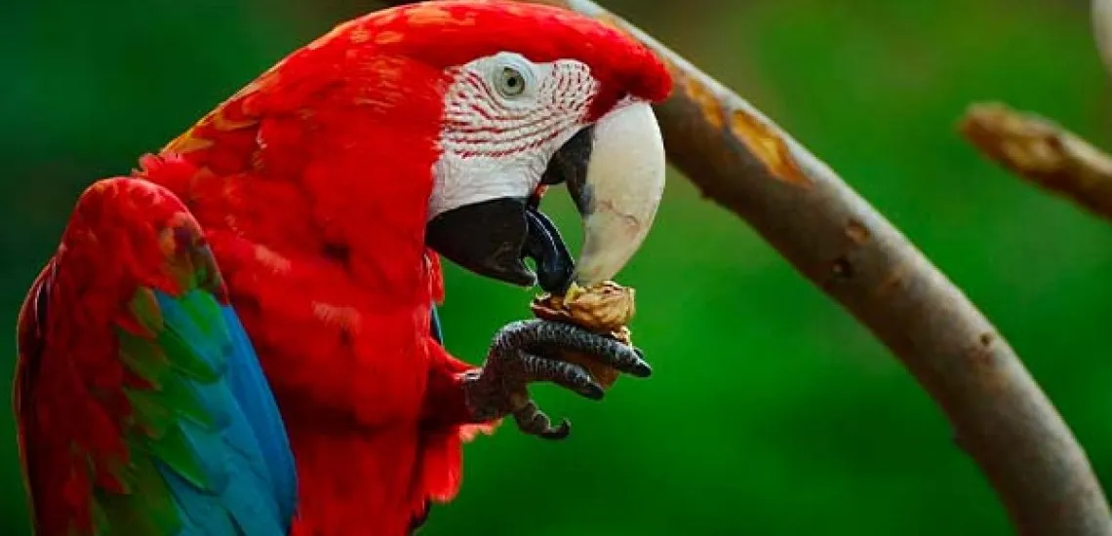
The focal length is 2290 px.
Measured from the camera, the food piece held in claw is 80.3 cm away.
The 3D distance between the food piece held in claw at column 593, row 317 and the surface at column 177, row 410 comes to 14.8 cm.
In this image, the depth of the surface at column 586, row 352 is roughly 80.4 cm.
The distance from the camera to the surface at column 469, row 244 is 82.0 cm.
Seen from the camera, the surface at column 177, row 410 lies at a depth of 78.5 cm.
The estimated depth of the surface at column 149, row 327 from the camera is 77.7 cm.
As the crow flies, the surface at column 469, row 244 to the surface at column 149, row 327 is 11.9 cm.
